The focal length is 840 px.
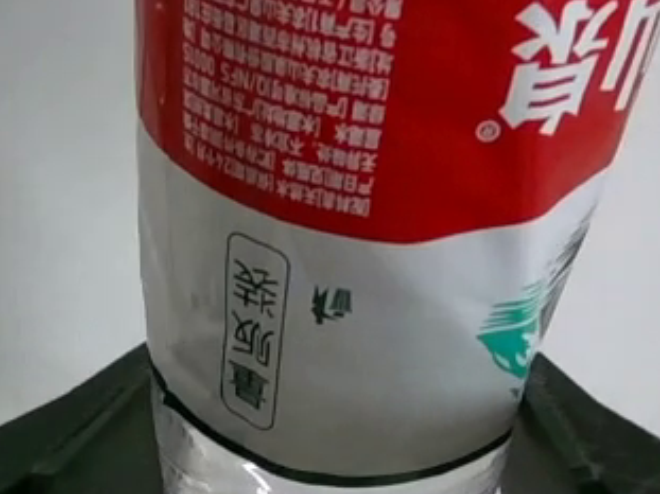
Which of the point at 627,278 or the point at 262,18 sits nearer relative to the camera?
the point at 262,18

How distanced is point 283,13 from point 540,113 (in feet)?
0.090

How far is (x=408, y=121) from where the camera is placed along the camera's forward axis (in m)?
0.082

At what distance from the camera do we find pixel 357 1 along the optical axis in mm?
76

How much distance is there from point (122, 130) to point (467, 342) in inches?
6.60

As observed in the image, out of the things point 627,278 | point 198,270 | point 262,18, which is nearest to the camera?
point 262,18

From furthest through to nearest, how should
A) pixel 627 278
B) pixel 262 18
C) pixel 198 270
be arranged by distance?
pixel 627 278, pixel 198 270, pixel 262 18

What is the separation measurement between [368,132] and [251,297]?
0.086 feet

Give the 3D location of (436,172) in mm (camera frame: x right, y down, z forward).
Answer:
(11, -8, 85)

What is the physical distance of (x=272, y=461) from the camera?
11.1 cm

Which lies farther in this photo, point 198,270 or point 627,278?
point 627,278

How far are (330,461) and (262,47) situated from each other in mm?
56

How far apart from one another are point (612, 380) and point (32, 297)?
18.55 inches

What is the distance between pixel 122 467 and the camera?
11.1 centimetres

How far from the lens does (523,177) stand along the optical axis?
0.087m

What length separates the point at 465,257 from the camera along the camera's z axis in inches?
3.63

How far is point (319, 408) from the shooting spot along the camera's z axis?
104mm

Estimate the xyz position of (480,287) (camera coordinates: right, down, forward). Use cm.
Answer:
(1.7, 0.5, 9.5)

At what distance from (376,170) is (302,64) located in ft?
0.043

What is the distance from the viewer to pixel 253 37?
0.266 ft

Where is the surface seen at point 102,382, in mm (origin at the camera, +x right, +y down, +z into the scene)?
(-31, 19, 117)

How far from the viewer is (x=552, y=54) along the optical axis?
80mm

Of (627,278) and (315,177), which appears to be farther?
(627,278)
